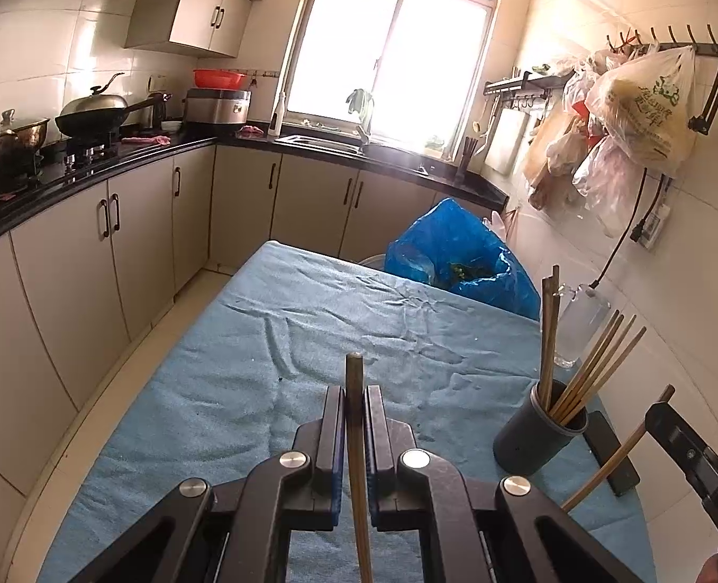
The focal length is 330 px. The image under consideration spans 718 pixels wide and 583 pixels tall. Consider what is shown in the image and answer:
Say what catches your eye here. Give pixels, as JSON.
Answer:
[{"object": "window", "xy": [388, 58]}]

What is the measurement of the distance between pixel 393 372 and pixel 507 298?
0.440 m

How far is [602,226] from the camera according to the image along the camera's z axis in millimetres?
631

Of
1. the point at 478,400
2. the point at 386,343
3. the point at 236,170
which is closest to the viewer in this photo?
the point at 478,400

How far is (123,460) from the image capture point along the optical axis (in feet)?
0.684

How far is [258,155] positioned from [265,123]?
0.562m

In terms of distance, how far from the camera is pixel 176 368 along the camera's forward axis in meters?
0.322

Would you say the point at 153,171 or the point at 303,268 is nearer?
the point at 303,268

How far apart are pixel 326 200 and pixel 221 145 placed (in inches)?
23.92

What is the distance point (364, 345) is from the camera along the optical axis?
45.2 centimetres

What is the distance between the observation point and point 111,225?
822mm

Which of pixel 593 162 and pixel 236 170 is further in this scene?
pixel 236 170

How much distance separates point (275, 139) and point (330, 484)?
166.3cm

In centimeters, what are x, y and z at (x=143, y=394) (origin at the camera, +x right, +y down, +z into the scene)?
(-22.9, 10.5, 27.7)

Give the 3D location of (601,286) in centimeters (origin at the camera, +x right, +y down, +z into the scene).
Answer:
(63.9, -2.3, 68.2)

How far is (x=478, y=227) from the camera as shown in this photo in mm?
858

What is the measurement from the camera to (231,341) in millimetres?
385

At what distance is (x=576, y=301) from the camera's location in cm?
50.8
